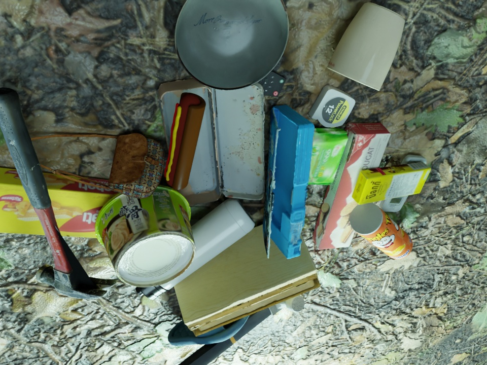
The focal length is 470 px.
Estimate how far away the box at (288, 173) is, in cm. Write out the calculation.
Endpoints: (294, 110), (284, 255)
Real size ≈ 23.6 cm
Size in the image = √((294 − 284)² + (255 − 110)²) = 145 px
Depth = focal length × real size ÷ size in the image = 470 × 23.6 ÷ 145 = 76.5 cm
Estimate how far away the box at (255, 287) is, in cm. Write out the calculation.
Endpoints: (177, 302), (307, 248)
Real size ≈ 26.3 cm
Size in the image = √((307 − 177)² + (302 − 248)²) = 141 px
Depth = focal length × real size ÷ size in the image = 470 × 26.3 ÷ 141 = 87.7 cm
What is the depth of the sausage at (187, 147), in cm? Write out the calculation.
Endpoints: (192, 93), (171, 187)
Real size ≈ 13.6 cm
Size in the image = √((192 − 171)² + (187 − 93)²) = 96 px
Depth = focal length × real size ÷ size in the image = 470 × 13.6 ÷ 96 = 66.6 cm
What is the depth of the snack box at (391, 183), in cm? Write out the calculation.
Endpoints: (354, 187), (428, 176)
Real size ≈ 13.6 cm
Size in the image = √((428 − 354)² + (187 − 176)²) = 75 px
Depth = focal length × real size ÷ size in the image = 470 × 13.6 ÷ 75 = 85.2 cm
